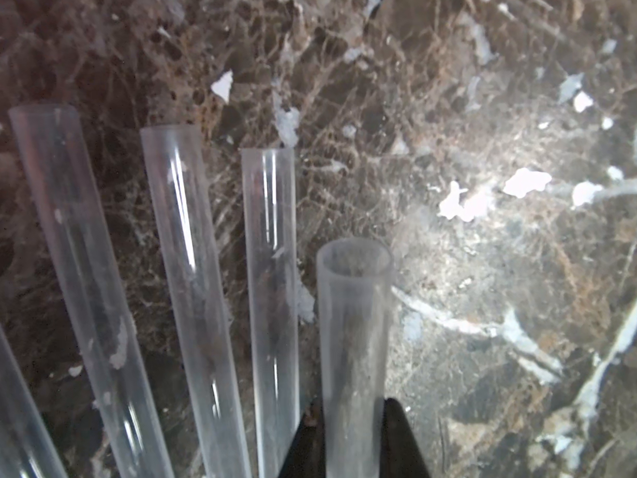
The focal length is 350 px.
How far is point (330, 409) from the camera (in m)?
0.117
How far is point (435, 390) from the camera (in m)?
0.124
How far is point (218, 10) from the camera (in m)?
0.102
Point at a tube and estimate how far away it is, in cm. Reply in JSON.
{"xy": [45, 125], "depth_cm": 10.6}
